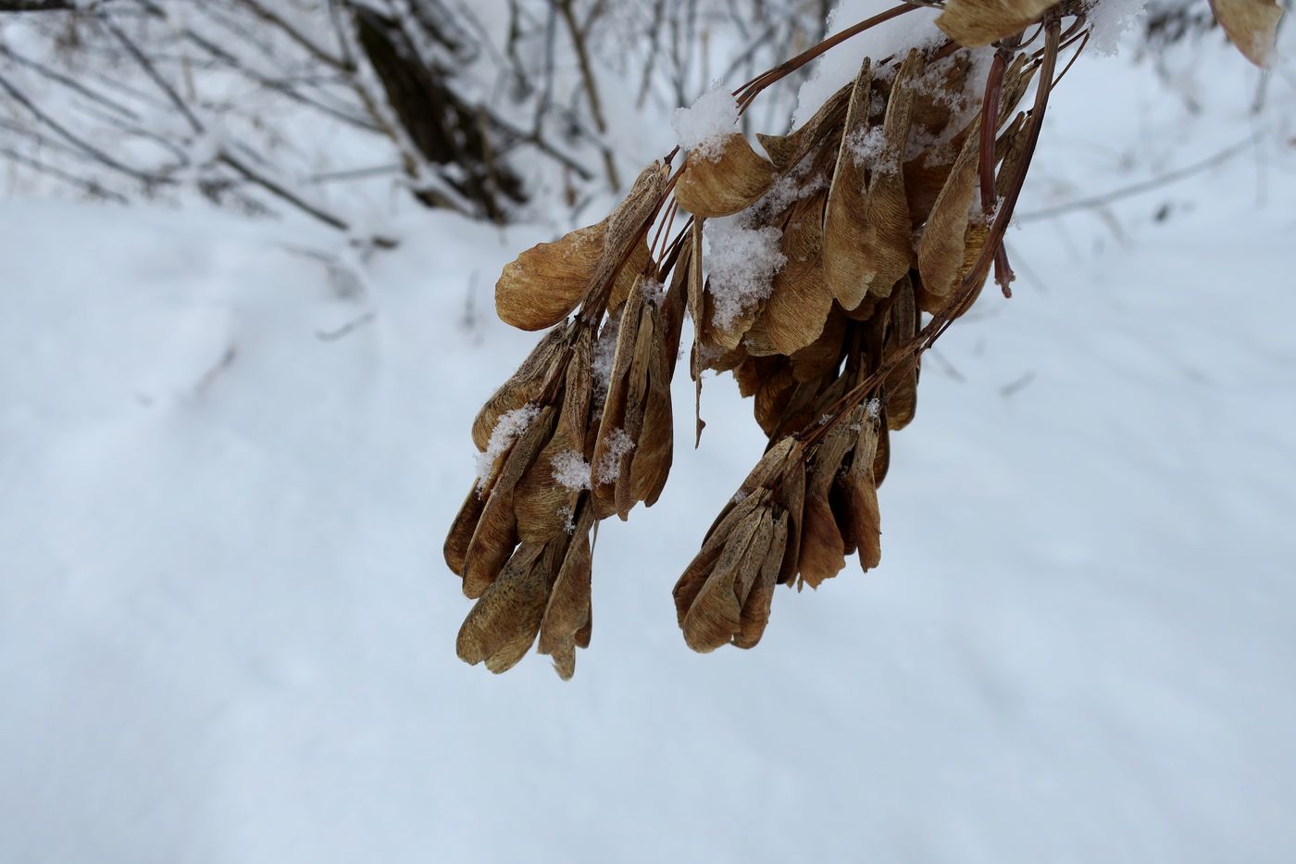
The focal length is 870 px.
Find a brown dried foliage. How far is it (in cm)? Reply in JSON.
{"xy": [778, 348], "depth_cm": 12.4}
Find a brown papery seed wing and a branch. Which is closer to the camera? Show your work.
Brown papery seed wing: pixel (849, 206), depth ≈ 11.2 cm
Branch: pixel (1144, 184), depth ≈ 53.3 cm
Compare the depths: 11.2 < 53.3
Closer: brown papery seed wing
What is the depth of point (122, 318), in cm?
32.8
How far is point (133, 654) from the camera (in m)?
0.240
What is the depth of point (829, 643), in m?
0.247
